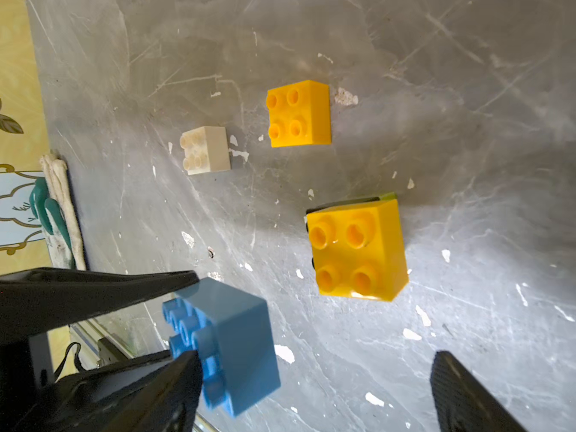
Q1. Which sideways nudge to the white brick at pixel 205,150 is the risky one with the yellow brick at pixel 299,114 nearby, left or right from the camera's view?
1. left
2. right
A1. 2.

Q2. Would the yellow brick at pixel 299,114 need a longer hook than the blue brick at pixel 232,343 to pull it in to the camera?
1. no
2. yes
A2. 2.

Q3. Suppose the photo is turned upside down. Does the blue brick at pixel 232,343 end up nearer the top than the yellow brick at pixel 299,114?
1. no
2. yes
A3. 2.

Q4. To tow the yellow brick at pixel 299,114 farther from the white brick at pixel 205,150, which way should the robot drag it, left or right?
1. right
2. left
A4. 1.

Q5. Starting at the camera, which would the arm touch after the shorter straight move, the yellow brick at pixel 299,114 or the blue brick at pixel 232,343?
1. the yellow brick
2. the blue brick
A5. 2.

